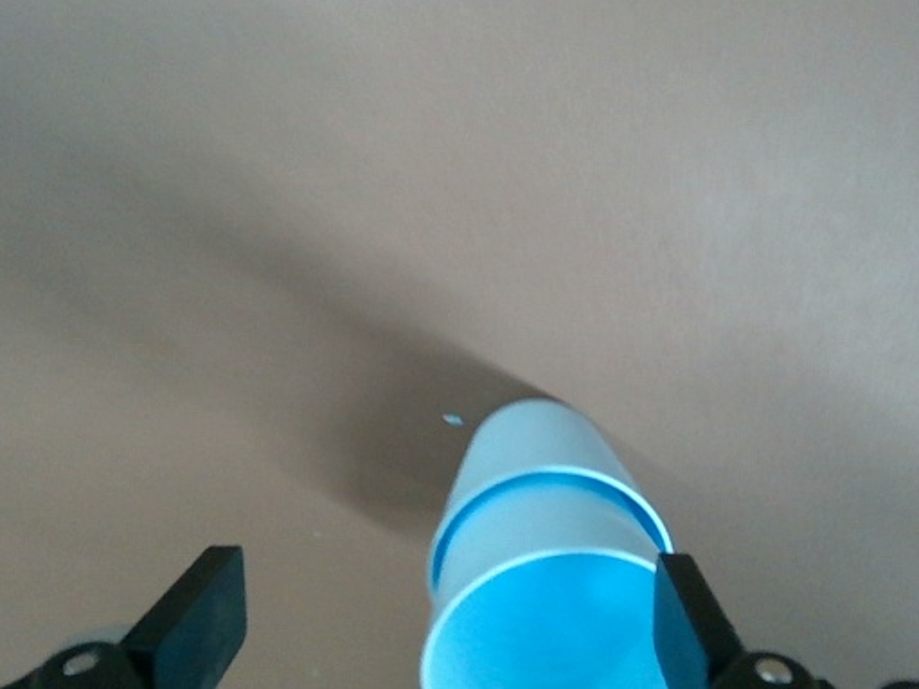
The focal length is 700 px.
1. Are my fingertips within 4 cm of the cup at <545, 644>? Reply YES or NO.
NO.
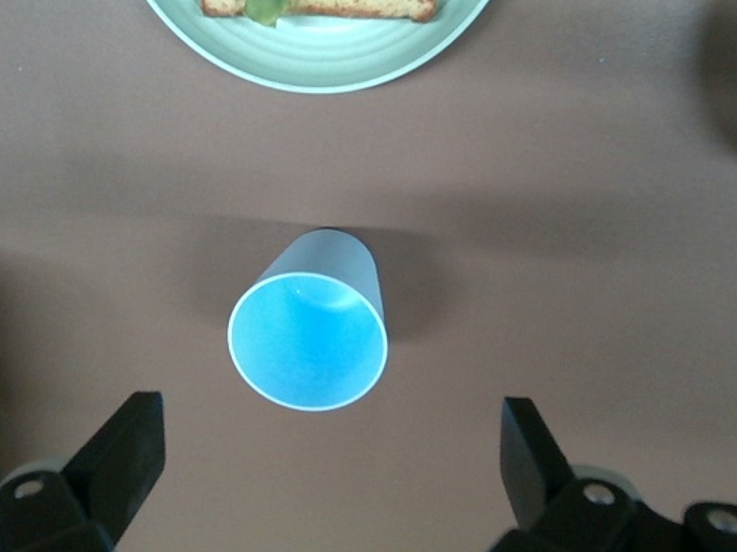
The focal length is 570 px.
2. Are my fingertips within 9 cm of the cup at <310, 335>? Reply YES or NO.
NO.
